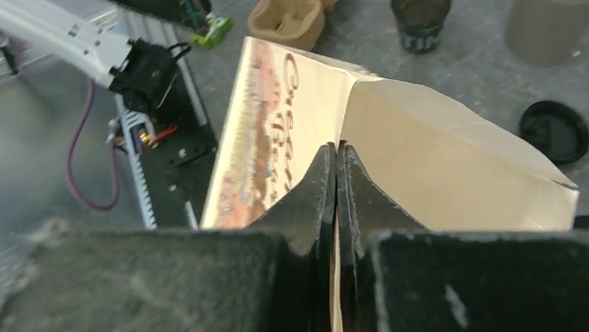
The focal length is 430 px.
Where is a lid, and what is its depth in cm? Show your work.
Pixel: (552, 124)
Endpoints: (528, 109), (585, 153)
Size in pixels = √((585 - 528)² + (153 - 109)²) = 72 px
Actual size ≈ 9.2 cm
Depth = focal length × actual size / size in pixels = 430 × 9.2 / 72 = 54.9 cm
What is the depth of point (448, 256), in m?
0.033
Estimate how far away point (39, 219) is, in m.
0.626
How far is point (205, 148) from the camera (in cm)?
64.7
